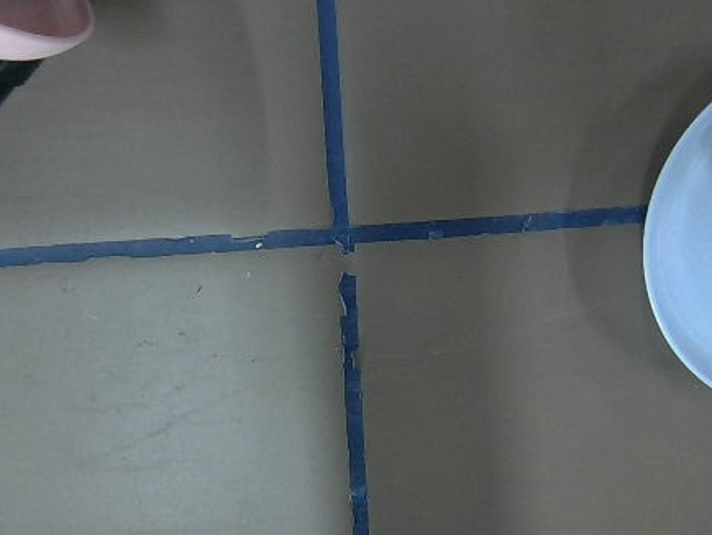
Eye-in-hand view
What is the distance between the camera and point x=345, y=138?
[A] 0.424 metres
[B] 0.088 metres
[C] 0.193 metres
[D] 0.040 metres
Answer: [A]
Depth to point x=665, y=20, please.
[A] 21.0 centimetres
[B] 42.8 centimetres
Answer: [B]
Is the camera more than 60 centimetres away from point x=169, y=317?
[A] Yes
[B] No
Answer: [B]
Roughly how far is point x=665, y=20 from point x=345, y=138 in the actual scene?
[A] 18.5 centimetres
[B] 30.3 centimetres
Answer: [A]
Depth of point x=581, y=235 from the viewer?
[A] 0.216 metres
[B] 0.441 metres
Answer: [B]
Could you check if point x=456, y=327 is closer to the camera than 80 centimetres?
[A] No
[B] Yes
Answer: [B]
